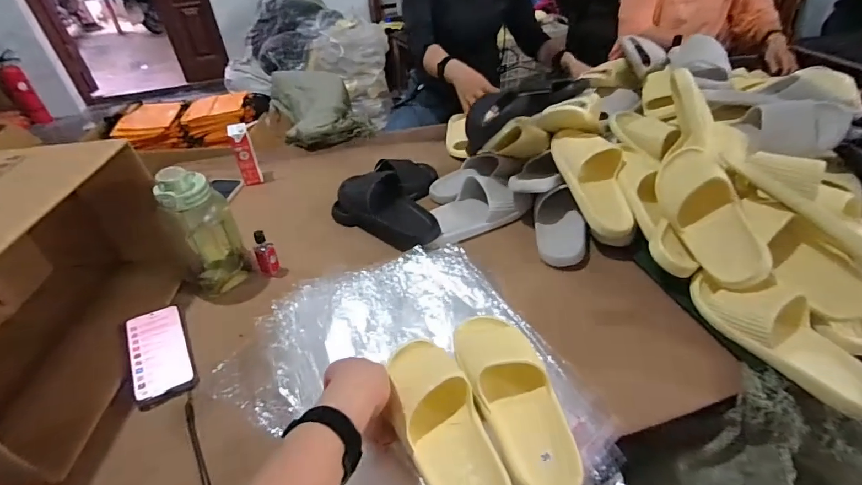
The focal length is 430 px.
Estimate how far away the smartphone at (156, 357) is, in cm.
64.8
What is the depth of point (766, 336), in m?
0.575
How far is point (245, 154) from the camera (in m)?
1.014
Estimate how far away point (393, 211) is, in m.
0.824
